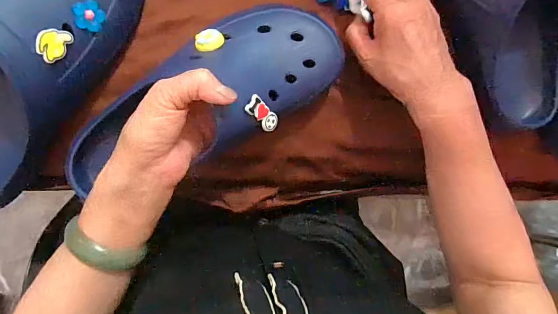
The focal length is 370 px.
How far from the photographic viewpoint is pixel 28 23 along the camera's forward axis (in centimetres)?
24.9

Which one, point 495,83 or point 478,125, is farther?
point 495,83

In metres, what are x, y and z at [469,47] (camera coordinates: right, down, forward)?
(0.189, -0.111, 0.384)

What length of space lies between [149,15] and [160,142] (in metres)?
0.151

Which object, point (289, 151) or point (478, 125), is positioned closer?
point (478, 125)

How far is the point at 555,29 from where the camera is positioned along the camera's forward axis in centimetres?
37.3

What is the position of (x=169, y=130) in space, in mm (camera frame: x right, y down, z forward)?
(-79, -19, 255)

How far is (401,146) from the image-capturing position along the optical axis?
38.5 centimetres

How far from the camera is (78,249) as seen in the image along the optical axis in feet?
0.891

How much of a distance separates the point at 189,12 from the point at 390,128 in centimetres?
23.2

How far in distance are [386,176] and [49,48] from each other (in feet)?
1.081

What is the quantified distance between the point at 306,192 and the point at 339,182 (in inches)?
1.43

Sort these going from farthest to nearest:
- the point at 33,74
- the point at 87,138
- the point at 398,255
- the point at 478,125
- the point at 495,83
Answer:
the point at 398,255 > the point at 495,83 > the point at 478,125 > the point at 87,138 > the point at 33,74

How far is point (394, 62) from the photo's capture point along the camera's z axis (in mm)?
318

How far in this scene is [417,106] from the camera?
1.070 feet

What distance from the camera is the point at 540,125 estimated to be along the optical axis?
395mm

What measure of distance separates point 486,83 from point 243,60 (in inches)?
9.61

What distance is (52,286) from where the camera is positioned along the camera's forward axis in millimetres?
279

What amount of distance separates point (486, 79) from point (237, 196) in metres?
0.272

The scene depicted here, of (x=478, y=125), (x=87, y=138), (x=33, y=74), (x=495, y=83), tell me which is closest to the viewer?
(x=33, y=74)

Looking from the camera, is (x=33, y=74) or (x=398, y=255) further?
(x=398, y=255)

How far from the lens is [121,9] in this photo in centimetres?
30.3

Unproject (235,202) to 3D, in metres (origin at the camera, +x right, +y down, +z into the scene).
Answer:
(-0.046, 0.046, 0.378)
